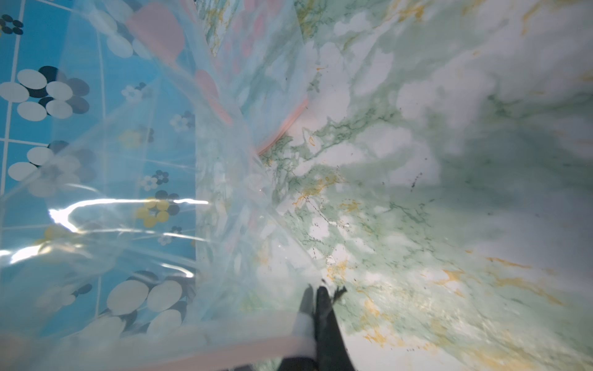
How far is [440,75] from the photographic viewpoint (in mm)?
145

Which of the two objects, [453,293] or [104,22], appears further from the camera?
[104,22]

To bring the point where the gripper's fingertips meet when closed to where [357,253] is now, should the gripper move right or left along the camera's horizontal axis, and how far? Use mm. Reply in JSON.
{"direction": "right", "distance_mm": 44}

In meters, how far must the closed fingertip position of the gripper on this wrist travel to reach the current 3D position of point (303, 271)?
0.15

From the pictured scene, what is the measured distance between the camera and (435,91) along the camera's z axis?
0.15 m

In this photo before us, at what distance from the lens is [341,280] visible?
0.20 metres

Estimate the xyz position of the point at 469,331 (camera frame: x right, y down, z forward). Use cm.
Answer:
(10.2, 8.9, 13.2)

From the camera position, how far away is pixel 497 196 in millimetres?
123

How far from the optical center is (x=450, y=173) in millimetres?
140

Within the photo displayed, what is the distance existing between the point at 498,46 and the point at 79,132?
0.69m

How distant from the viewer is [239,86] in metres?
0.35

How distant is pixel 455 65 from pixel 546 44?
41mm

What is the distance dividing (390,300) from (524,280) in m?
0.09

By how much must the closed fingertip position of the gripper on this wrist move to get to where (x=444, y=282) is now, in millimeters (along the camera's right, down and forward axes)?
(93, 14, 47)

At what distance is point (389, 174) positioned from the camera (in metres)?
0.17

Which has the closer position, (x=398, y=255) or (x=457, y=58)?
(x=457, y=58)

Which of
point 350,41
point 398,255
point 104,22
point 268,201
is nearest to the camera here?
point 398,255

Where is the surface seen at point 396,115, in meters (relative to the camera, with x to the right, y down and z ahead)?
(0.071, -0.050, 0.166)

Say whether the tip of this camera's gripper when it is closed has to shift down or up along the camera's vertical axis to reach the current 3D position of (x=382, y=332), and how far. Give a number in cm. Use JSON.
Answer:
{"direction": "down", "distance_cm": 6.7}

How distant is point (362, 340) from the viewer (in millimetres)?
185

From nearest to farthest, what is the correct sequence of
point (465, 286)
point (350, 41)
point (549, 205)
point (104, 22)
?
1. point (549, 205)
2. point (465, 286)
3. point (350, 41)
4. point (104, 22)

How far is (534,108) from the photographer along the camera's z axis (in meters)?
0.11

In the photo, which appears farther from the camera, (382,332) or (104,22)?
(104,22)

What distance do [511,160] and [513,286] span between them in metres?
0.07

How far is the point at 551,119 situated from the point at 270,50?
0.29 m

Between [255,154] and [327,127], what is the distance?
0.14 meters

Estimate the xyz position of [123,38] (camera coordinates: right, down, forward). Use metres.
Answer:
(-0.439, -0.316, 0.489)
